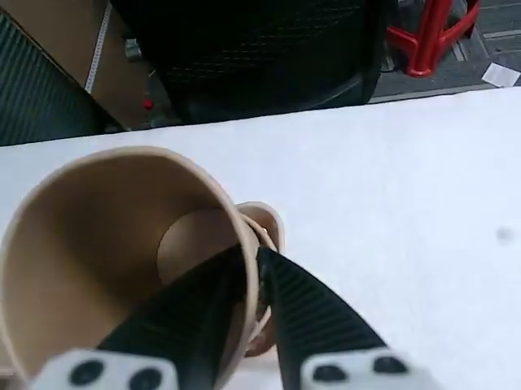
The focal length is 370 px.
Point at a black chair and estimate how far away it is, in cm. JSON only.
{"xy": [245, 48], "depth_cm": 59.7}
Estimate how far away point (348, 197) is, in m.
0.35
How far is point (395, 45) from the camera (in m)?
1.26
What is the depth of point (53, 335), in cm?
12.8
